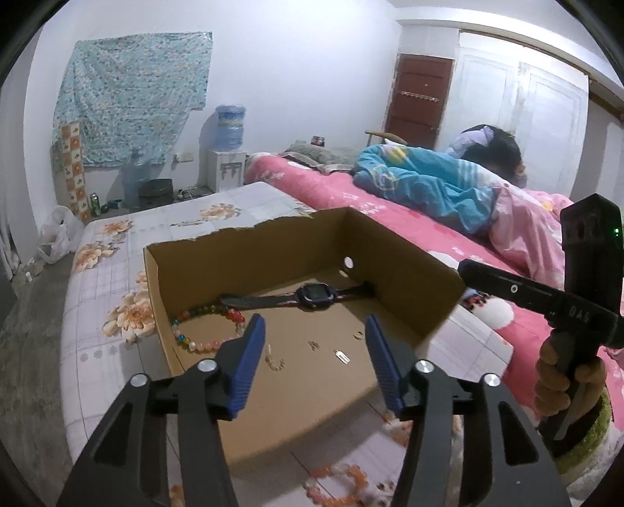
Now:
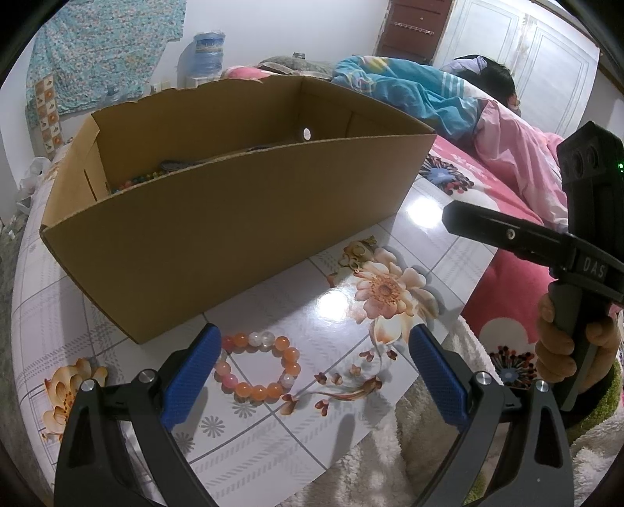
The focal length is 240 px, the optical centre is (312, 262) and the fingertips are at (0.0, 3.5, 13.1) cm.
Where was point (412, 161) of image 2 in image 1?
[447, 302]
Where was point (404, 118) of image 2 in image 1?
[444, 271]
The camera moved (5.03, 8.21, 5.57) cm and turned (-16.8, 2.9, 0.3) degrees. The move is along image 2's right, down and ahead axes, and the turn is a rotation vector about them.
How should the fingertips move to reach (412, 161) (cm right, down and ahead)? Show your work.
In image 1: (447, 302)
Lens distortion: too large to triangulate
Depth by eye ≈ 19.6 cm
Right of the camera ≈ 9.3 cm
Down from the camera ≈ -9.5 cm
Offset = (right, down, depth) − fingertips = (9.3, -9.5, 19.6) − (0.0, 3.5, 13.1) = (9.3, -13.0, 6.5) cm
Would closing now pinch that exact spot? no
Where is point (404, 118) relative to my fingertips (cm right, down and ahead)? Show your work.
In image 1: (444, 271)
Lens distortion: too large to triangulate
Depth by eye ≈ 21.1 cm
Right of the camera ≈ 9.9 cm
Down from the camera ≈ -15.5 cm
Offset = (right, down, depth) − fingertips = (9.9, -15.5, 21.1) − (0.0, 3.5, 13.1) = (9.9, -19.0, 8.0) cm
Would closing now pinch that exact spot? no
